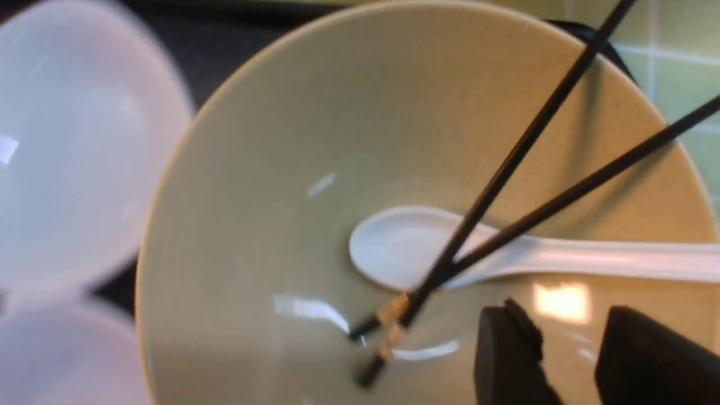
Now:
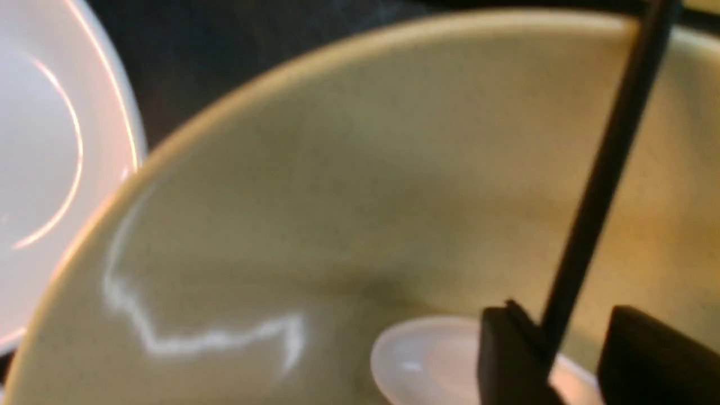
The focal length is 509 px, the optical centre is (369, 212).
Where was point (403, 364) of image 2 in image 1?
[372, 272]
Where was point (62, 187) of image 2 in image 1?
[122, 200]
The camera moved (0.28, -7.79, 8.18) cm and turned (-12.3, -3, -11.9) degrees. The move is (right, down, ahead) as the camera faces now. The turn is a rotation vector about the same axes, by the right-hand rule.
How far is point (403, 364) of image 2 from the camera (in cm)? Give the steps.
Match in image 1: (372, 272)
Lens distortion: small
Without the rotation = (372, 272) rotated by (12.3, 3, 11.9) degrees = (397, 165)
Disparity in y = 165 - 364 = -199 px
Pixels from centre = 165 - 212 = -47 px
Depth = (focal length * move down - pixels from centre * move ahead) / disparity = (509 * (-7.79) - (-47) * 8.18) / (-199) = (-3965.11 - (-384.46)) / (-199) = -3580.65 / (-199) = 18.0 cm
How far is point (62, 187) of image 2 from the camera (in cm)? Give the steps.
Match in image 1: (122, 200)
Lens distortion: small
Without the rotation = (122, 200) rotated by (12.3, 3, 11.9) degrees = (164, 41)
Disparity in y = 41 - 187 = -146 px
Pixels from centre = 41 - 212 = -171 px
Depth = (focal length * move down - pixels from centre * move ahead) / disparity = (509 * (-7.79) - (-171) * 8.18) / (-146) = (-3965.11 - (-1398.78)) / (-146) = -2566.33 / (-146) = 17.6 cm
